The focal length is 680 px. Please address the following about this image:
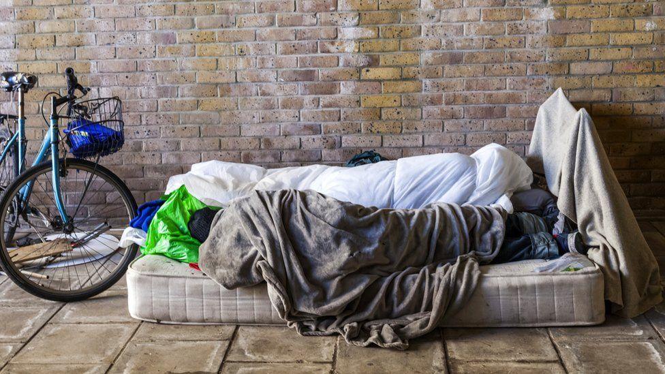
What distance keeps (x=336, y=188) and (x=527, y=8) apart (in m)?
1.66

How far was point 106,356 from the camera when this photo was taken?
8.48ft

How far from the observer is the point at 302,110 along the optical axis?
13.4 ft

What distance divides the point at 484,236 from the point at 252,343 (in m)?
1.07

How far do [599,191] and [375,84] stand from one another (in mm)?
1610

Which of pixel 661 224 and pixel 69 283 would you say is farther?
pixel 661 224

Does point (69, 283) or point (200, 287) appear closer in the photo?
point (200, 287)

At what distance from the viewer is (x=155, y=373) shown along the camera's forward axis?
245 centimetres

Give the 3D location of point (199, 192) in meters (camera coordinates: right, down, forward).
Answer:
(-0.63, 0.03, 3.25)

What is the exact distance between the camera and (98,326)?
287cm

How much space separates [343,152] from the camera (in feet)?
13.5

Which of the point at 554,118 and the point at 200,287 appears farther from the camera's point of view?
the point at 554,118

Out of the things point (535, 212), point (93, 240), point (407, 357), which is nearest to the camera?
point (407, 357)

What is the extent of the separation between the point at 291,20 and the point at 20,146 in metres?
1.63

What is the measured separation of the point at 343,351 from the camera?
258 cm

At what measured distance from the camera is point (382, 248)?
276 cm

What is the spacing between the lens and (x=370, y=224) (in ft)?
9.20

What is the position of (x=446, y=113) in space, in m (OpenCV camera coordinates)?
(0.68, -0.44, 4.04)

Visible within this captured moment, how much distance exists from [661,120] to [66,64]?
3.57 metres

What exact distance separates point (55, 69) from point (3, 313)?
1.68 metres

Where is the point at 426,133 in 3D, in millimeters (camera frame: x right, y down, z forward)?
(560, -318, 4066)

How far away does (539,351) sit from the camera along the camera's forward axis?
2.54 m

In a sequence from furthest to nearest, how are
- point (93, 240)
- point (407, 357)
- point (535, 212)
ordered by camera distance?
point (93, 240)
point (535, 212)
point (407, 357)
